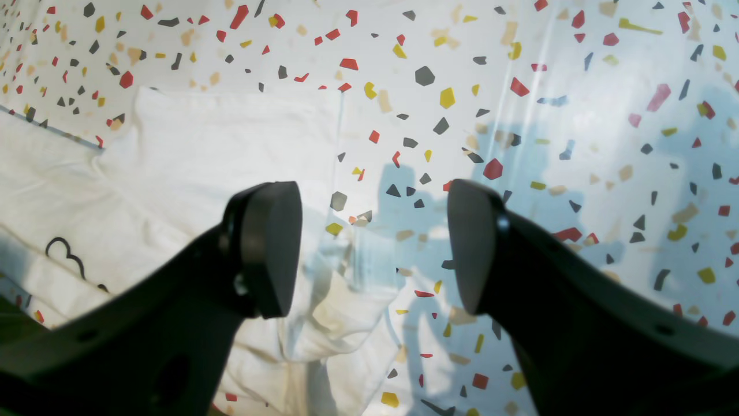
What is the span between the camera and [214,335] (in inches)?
2.97

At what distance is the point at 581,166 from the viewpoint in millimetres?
213

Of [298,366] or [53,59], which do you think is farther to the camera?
[53,59]

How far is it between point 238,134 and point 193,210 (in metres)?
0.067

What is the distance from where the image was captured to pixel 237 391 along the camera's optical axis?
0.790 ft

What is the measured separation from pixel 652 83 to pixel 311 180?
240mm

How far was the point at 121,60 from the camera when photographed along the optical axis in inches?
10.56

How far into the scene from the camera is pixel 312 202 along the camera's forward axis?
0.239 m

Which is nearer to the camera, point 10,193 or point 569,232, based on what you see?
point 569,232

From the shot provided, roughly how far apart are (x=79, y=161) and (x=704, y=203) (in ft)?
1.524

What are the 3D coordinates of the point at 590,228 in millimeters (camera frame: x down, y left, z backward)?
(13, -148, -212)

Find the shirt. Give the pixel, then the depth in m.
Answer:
(201,145), 0.251 m

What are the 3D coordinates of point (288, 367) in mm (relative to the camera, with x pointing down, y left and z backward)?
(111, 57, -222)

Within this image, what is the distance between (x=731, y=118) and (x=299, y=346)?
12.30 inches

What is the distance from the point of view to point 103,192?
0.839 feet

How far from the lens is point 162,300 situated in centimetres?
6.1

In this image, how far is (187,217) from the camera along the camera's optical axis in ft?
0.757
